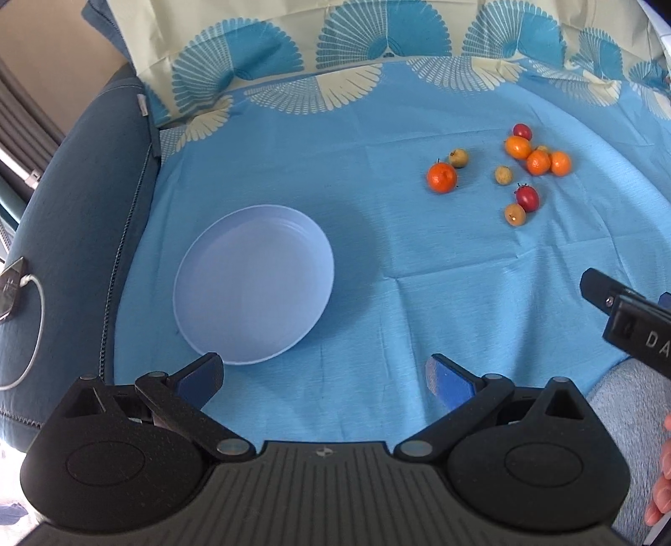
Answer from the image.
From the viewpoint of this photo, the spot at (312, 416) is 11.4 inches away.
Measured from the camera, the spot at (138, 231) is 17.2 inches away.
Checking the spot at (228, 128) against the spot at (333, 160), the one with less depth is the spot at (333, 160).
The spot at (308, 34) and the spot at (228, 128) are 9.2 inches apart.
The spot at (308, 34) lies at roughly 17.2 inches from the camera.
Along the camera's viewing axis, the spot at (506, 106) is 16.1 inches out.
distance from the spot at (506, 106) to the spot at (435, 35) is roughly 8.2 inches
